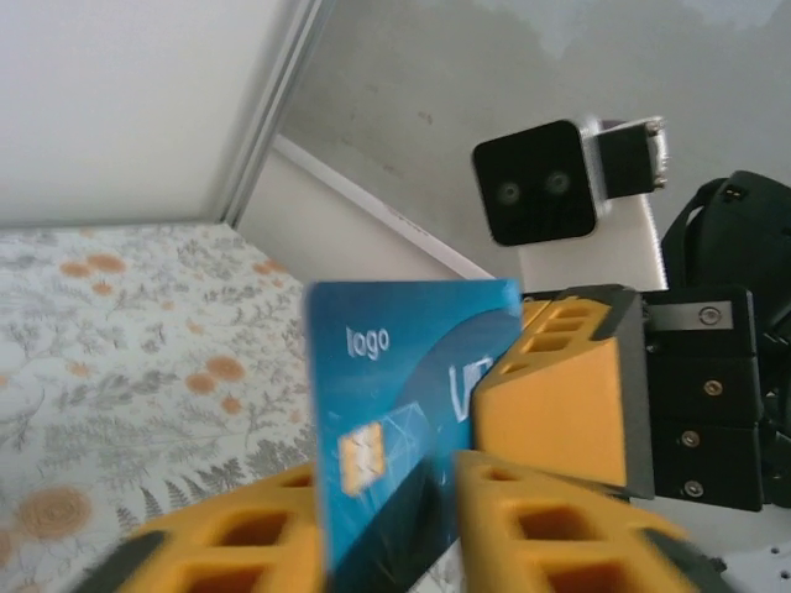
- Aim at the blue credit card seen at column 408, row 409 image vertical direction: up
